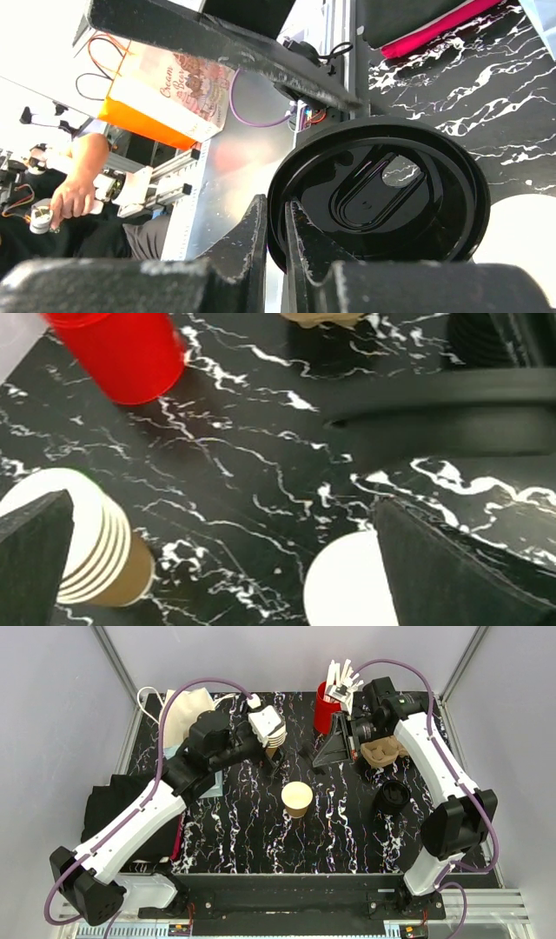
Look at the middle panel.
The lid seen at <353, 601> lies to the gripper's right.
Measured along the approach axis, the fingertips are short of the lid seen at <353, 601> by 6.7 cm.
